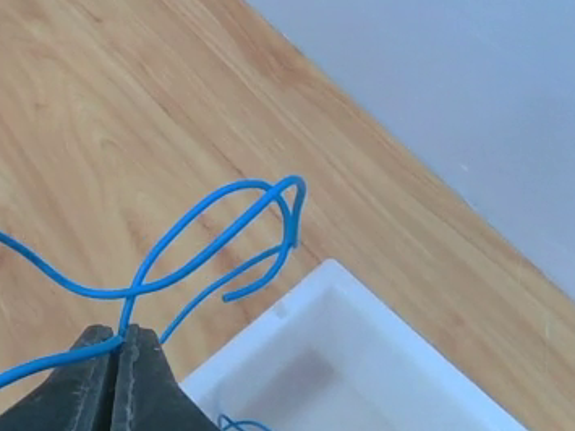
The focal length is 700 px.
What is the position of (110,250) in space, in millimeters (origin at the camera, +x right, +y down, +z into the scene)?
(-105, 20, 403)

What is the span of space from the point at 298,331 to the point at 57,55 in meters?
0.285

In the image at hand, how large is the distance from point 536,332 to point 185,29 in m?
0.299

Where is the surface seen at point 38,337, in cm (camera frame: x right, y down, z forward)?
(-13.9, 6.8, 36.9)

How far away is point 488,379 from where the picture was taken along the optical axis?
382 mm

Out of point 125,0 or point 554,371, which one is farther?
point 125,0

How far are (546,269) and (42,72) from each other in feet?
1.117

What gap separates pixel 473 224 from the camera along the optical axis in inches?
17.02

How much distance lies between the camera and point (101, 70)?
18.75 inches

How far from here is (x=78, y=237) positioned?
40.5 cm

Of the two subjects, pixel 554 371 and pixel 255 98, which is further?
pixel 255 98

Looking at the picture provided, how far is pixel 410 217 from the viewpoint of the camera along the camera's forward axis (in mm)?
431

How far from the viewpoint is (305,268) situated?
0.408m

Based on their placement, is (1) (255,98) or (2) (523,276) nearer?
(2) (523,276)

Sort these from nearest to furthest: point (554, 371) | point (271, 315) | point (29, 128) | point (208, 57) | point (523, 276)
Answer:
point (271, 315) → point (554, 371) → point (523, 276) → point (29, 128) → point (208, 57)

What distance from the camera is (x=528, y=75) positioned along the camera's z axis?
0.356 metres

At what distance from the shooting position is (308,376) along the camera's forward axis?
14.46 inches

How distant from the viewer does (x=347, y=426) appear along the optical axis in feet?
1.171

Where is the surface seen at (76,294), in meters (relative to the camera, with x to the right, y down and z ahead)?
(-0.119, 0.044, 0.379)

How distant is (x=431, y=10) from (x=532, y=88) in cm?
6.5

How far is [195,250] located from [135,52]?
16.5 cm

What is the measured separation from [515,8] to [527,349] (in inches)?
6.74

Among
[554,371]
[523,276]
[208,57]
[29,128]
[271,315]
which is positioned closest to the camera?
[271,315]
